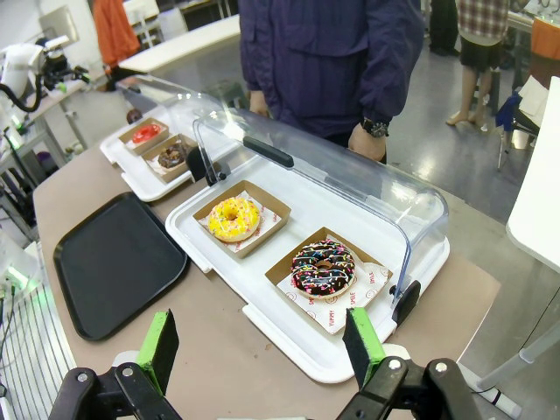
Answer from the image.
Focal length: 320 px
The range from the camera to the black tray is 23 inches.
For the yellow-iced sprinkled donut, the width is 4 inches.
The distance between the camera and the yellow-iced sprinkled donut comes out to 22 inches.
